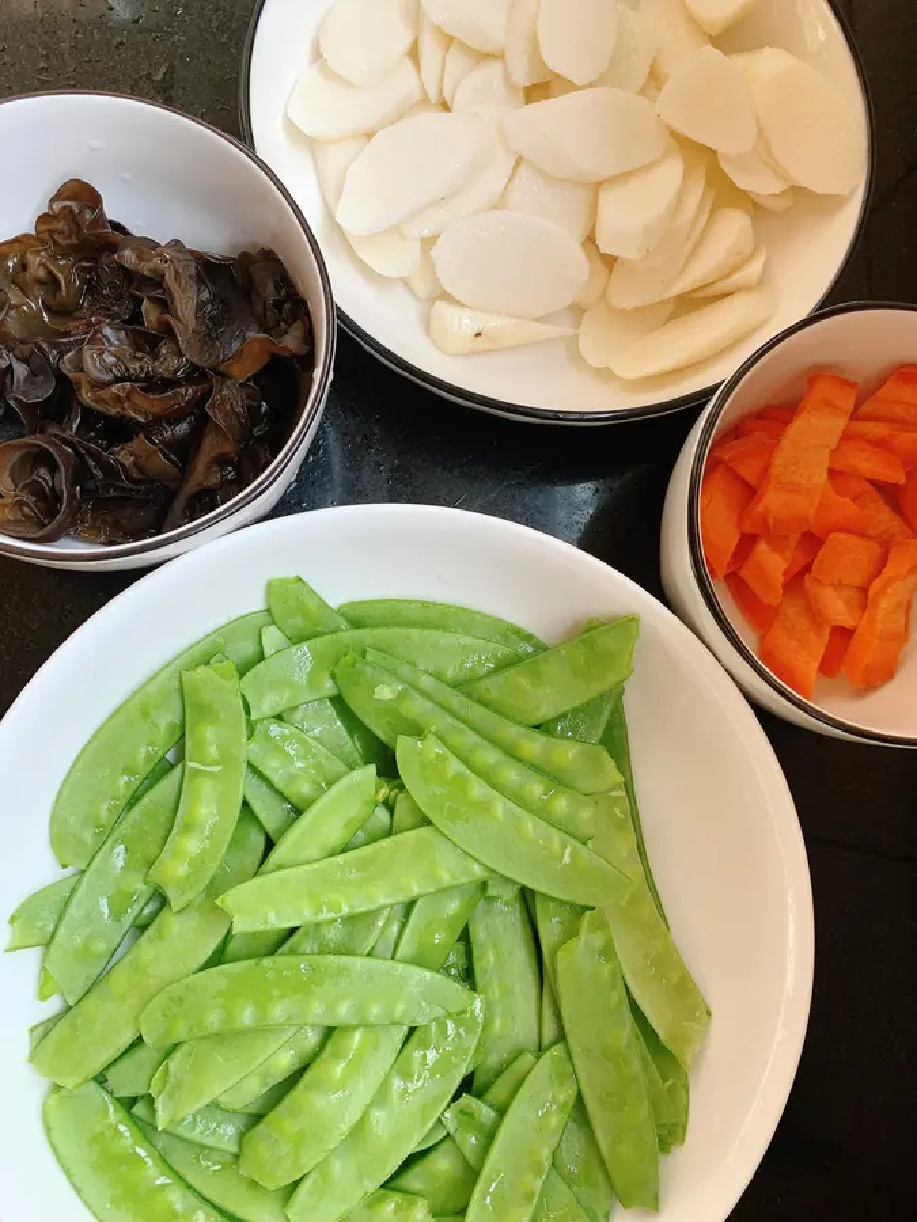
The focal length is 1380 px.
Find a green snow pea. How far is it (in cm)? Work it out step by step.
Position in the image: (300, 995)
Edge pixels: (143, 1012), (466, 990)
Size in pixels = sqrt((466 - 143)**2 + (1012 - 990)**2) = 324 px
Physical size ~ 7.7 cm
Distance from the camera = focal length * physical size / size in pixels = 1380 * 7.7 / 324 = 32.8 cm
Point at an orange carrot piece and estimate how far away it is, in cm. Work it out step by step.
Position in the image: (806, 454)
Edge pixels: (775, 534), (836, 376)
Size in pixels = sqrt((836 - 775)**2 + (534 - 376)**2) = 169 px
Physical size ~ 4.3 cm
Distance from the camera = focal length * physical size / size in pixels = 1380 * 4.3 / 169 = 35.1 cm
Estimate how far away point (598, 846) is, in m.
0.351
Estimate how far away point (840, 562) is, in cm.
35.5
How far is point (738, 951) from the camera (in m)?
0.355
